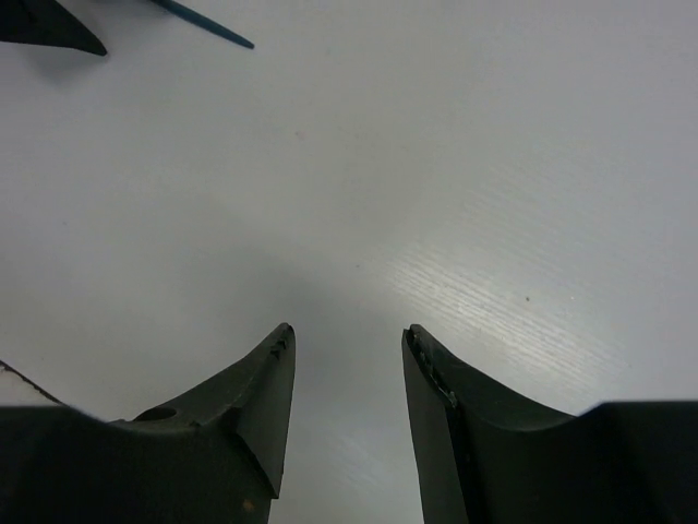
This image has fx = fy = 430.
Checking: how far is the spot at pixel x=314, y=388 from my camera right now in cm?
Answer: 29.7 cm
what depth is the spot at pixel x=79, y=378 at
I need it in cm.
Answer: 31.5 cm
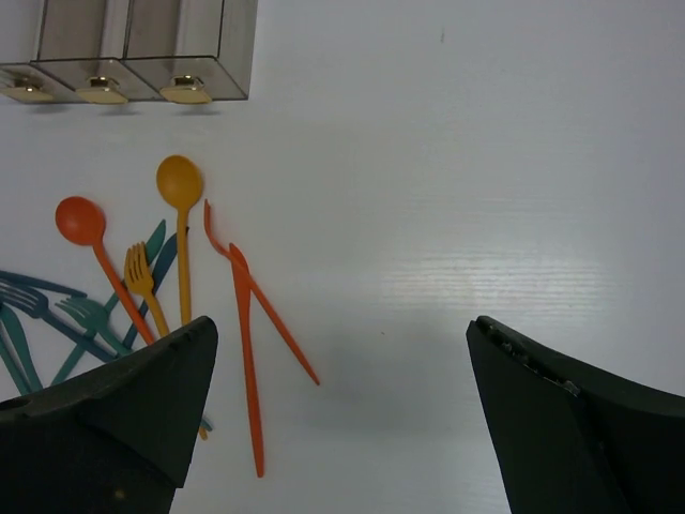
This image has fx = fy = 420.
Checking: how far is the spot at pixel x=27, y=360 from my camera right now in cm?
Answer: 37.6 cm
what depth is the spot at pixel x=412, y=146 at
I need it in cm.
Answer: 33.7 cm
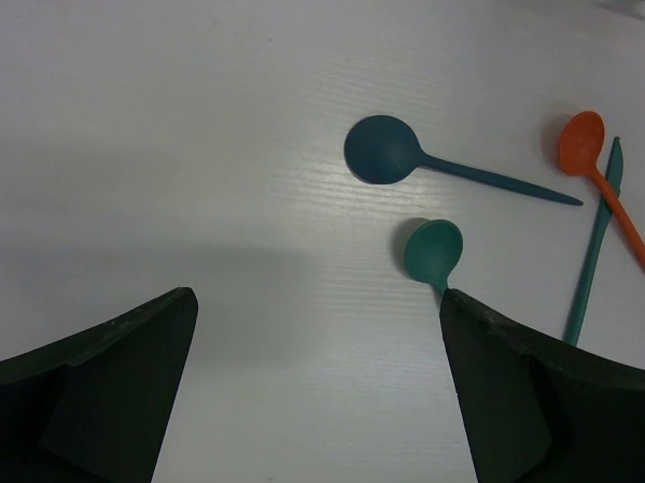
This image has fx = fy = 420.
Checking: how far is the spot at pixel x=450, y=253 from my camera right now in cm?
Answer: 26.9 cm
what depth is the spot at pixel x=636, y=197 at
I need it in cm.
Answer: 30.3 cm
